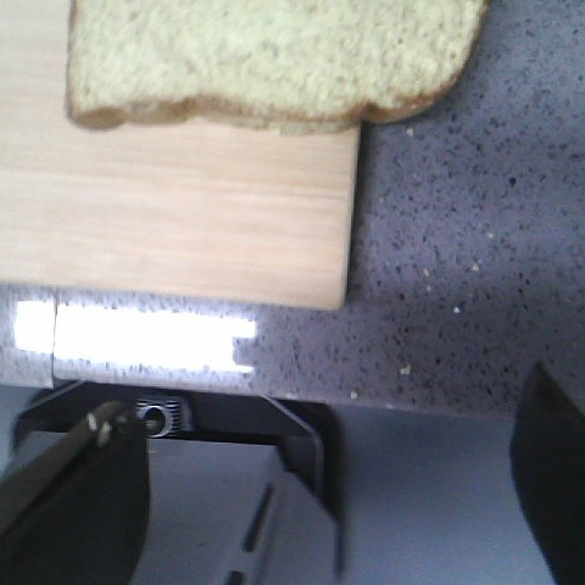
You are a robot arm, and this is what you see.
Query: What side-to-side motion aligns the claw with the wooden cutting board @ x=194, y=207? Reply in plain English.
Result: Should be 0.048 meters left.
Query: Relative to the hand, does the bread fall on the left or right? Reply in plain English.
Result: Left, that's it.
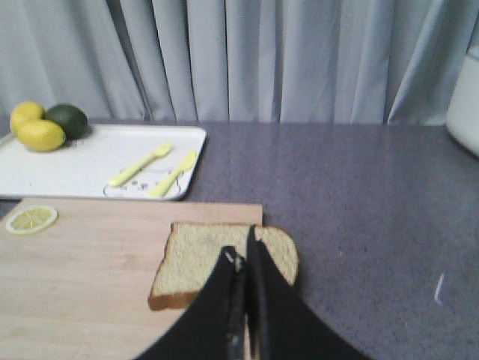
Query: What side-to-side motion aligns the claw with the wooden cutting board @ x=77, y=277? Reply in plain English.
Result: Should be 0.169 meters left.
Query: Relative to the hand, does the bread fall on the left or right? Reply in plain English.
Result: Left, that's it.
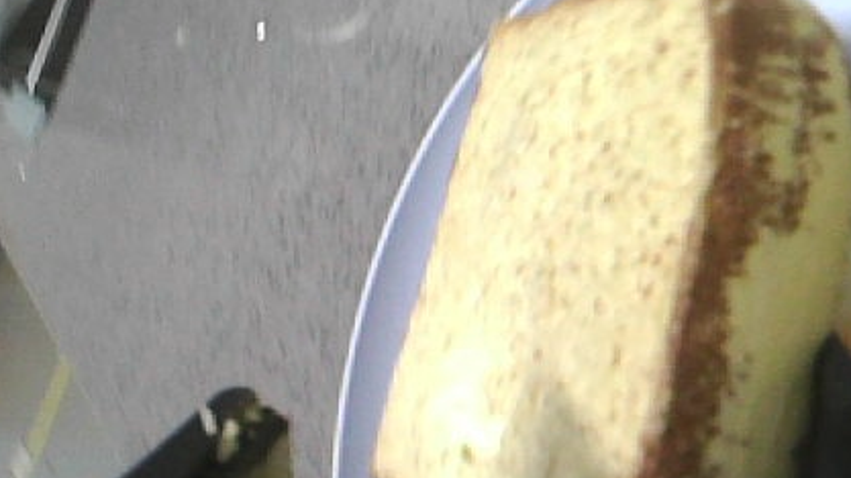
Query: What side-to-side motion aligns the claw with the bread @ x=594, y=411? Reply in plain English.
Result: Should be 0.007 meters right.
